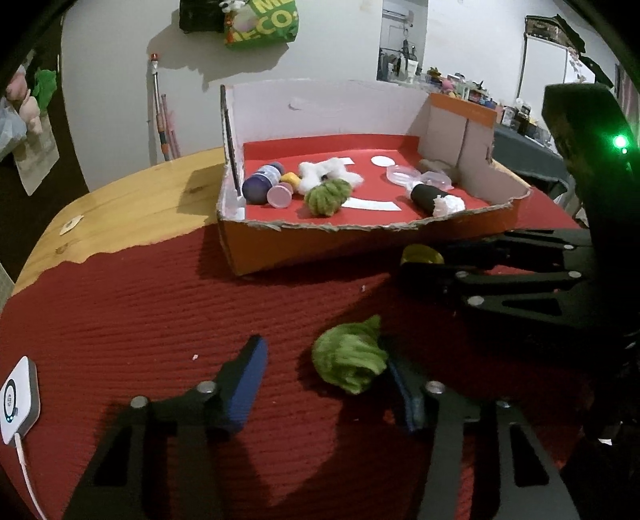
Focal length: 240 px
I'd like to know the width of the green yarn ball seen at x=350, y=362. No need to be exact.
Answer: 3cm
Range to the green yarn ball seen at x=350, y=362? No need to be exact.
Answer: 9cm
